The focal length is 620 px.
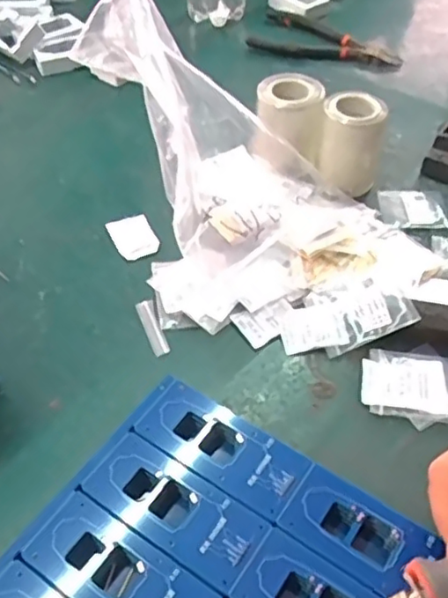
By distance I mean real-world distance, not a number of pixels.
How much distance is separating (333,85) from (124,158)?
0.232 m

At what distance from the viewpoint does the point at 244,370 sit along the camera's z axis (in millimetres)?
383

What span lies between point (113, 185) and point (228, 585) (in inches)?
12.78

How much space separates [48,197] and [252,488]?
0.287 meters

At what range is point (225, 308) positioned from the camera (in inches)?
16.02

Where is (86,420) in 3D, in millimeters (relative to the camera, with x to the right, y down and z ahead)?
(-79, 70, 356)

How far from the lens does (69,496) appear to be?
12.09 inches

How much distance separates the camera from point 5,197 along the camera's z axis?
484 millimetres

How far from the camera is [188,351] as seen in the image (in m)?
0.389

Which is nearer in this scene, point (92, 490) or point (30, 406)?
point (92, 490)

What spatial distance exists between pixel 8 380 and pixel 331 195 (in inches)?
11.01

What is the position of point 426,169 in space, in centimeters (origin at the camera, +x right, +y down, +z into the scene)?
(16.4, -10.5, 51.1)

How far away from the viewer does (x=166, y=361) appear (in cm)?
38.4

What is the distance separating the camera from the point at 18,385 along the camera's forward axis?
1.211 ft

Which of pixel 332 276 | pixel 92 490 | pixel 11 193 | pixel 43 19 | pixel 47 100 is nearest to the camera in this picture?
pixel 92 490

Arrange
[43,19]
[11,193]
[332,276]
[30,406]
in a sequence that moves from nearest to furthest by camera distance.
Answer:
[30,406] → [332,276] → [11,193] → [43,19]

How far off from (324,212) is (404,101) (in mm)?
198

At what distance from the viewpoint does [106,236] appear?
1.506 ft

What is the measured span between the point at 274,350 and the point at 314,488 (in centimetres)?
10.3

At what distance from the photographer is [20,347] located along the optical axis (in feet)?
1.271

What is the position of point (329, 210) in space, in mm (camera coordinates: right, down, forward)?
(77, -64, 456)

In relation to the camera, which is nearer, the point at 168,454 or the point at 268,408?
the point at 168,454

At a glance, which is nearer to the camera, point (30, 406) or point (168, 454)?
point (168, 454)
